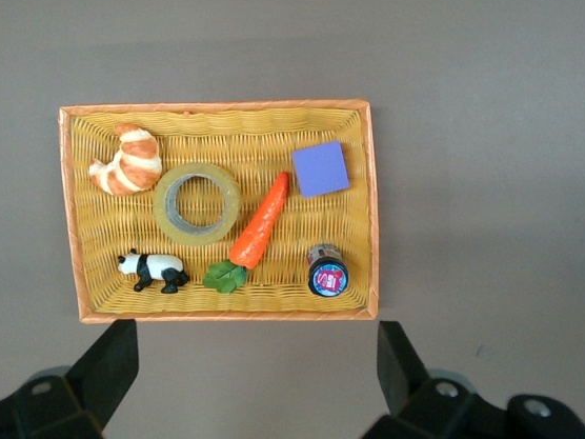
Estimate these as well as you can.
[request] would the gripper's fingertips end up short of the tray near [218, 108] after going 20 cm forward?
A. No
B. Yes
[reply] B
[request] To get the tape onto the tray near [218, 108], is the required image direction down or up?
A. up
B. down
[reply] A
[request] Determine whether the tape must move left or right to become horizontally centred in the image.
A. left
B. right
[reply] B
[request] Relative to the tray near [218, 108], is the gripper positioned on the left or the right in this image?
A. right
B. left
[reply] A
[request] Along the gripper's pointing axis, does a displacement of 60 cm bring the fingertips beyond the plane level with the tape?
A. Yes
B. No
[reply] A
